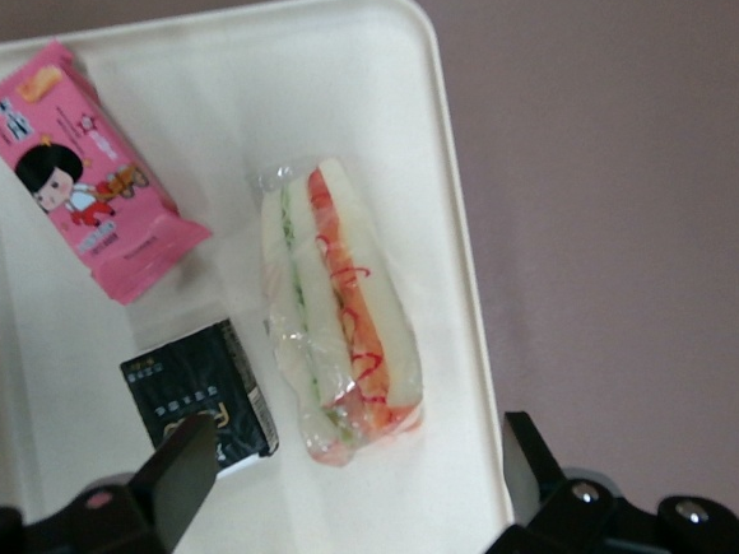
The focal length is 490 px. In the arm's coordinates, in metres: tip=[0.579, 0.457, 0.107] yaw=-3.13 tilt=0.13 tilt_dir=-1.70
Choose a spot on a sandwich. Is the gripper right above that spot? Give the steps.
Sandwich: pixel (343, 325)
Spot straight below the gripper: (370, 373)
Gap right in the picture ≈ -0.012 m
Gap up in the picture ≈ 0.021 m
Picture right, in the arm's axes = (cos(yaw), sin(yaw)) = (cos(-3.13), sin(-3.13)) = (-1.000, -0.012)
Picture up, in the arm's axes = (-sin(yaw), cos(yaw)) = (0.012, -1.000)
Move = gap right · picture right + gap up · picture up = -0.012 · (-1.000, -0.012) + 0.021 · (0.012, -1.000) = (0.012, -0.021) m
New position = tip + move = (0.579, 0.457) + (0.012, -0.021) = (0.591, 0.436) m
Length of the move = √(0.012² + (-0.021)²) = 0.024 m
Lined up (within 0.02 m)? 0.024 ≥ 0.02, so no
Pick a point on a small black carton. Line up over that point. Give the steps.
Small black carton: pixel (201, 397)
Spot straight below the gripper: (370, 373)
Gap right in the picture ≈ -0.083 m
Gap up in the picture ≈ -0.016 m
Picture right, in the arm's axes = (cos(yaw), sin(yaw)) = (cos(-3.13), sin(-3.13)) = (-1.000, -0.012)
Picture up, in the arm's axes = (-sin(yaw), cos(yaw)) = (0.012, -1.000)
Move = gap right · picture right + gap up · picture up = -0.083 · (-1.000, -0.012) + (-0.016) · (0.012, -1.000) = (0.083, 0.017) m
New position = tip + move = (0.579, 0.457) + (0.083, 0.017) = (0.662, 0.474) m
Length of the move = √(0.083² + 0.017²) = 0.085 m
Already lined up (within 0.02 m)? 0.085 ≥ 0.02, so no
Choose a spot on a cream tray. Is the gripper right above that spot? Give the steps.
Cream tray: pixel (365, 96)
Spot straight below the gripper: (370, 373)
Gap right in the picture ≈ -0.002 m
Gap up in the picture ≈ 0.138 m
Picture right, in the arm's axes = (cos(yaw), sin(yaw)) = (cos(-3.13), sin(-3.13)) = (-1.000, -0.012)
Picture up, in the arm's axes = (-sin(yaw), cos(yaw)) = (0.012, -1.000)
Move = gap right · picture right + gap up · picture up = -0.002 · (-1.000, -0.012) + 0.138 · (0.012, -1.000) = (0.004, -0.138) m
New position = tip + move = (0.579, 0.457) + (0.004, -0.138) = (0.583, 0.319) m
Length of the move = √(0.004² + (-0.138)²) = 0.138 m
Lined up (within 0.02 m)? 0.138 ≥ 0.02, so no
